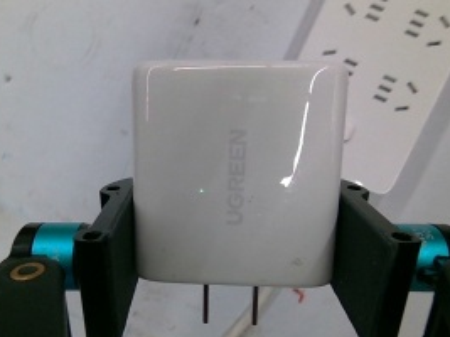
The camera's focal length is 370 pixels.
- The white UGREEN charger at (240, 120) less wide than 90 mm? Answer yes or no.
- yes
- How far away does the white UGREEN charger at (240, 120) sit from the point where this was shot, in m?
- Its depth is about 0.090 m.
